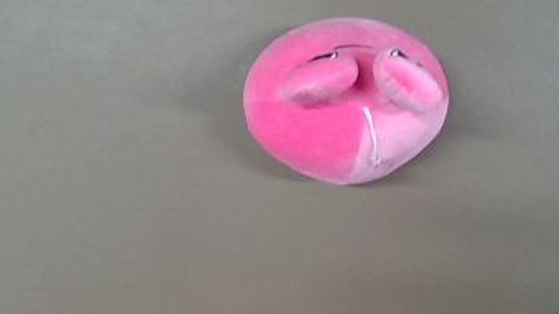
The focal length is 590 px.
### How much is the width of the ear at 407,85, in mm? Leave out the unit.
32

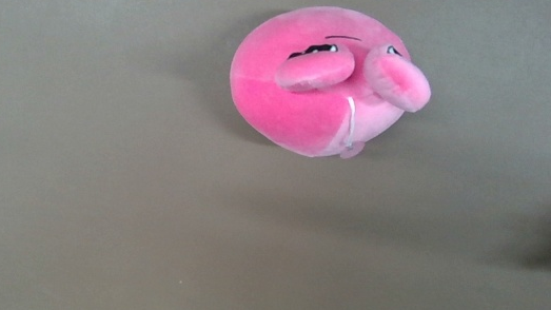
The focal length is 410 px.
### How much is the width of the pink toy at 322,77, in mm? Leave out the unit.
161

